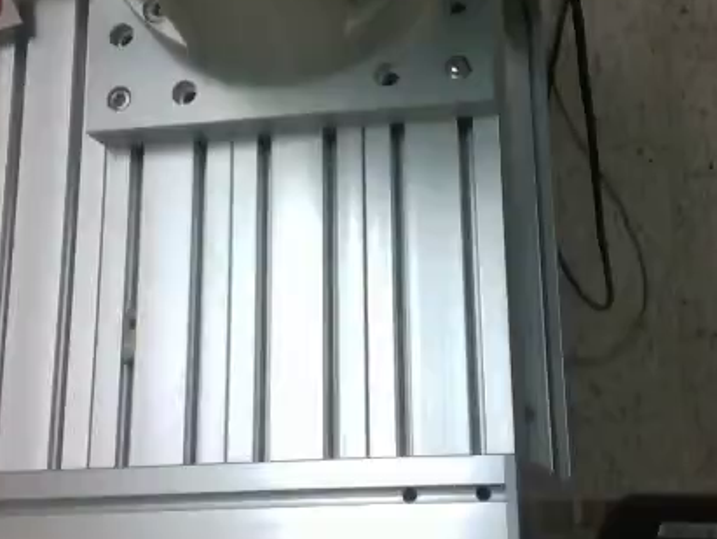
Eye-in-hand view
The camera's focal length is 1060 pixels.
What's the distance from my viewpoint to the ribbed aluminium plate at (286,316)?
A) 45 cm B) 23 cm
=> A
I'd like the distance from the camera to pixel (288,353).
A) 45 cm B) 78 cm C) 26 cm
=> A
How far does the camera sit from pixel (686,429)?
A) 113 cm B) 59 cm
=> A
